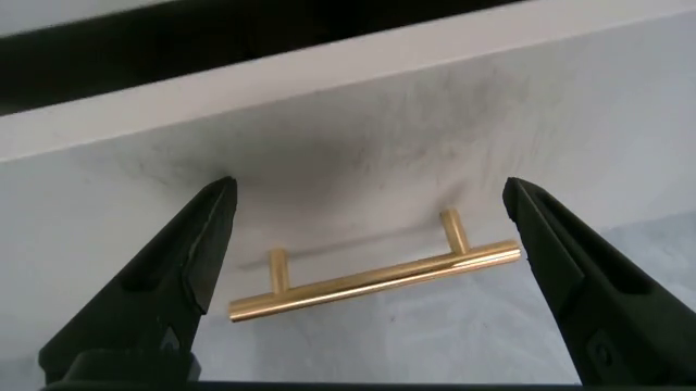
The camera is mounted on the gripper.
Q: The spot at <325, 361> — depth, in cm? Roughly is fine.
A: 61cm
Q: Range to the spot at <408, 325>, in cm? Roughly is fine.
A: 62cm
Q: Compute the norm of the vector from the spot at <298, 349> to the spot at <264, 328>. Answer in cm. Roughly is fine.
A: 7cm
Q: Estimate the distance from the camera to the spot at <264, 328>. Answer in cm. Roughly is fine.
A: 65cm
Q: Work out how far the spot at <298, 349> is from the camera's viewpoint. Answer in cm. Roughly is fine.
A: 62cm
Q: Guess how far the spot at <420, 344> is from the lens. Answer in cm. Roughly is fine.
A: 60cm
Q: So how far away from us is the spot at <512, 274> in this picture, in cm? Roughly is fine.
A: 64cm
Q: Between the spot at <325, 361> and the spot at <512, 274>, what's the distance, in cm? Roughly is fine.
A: 37cm
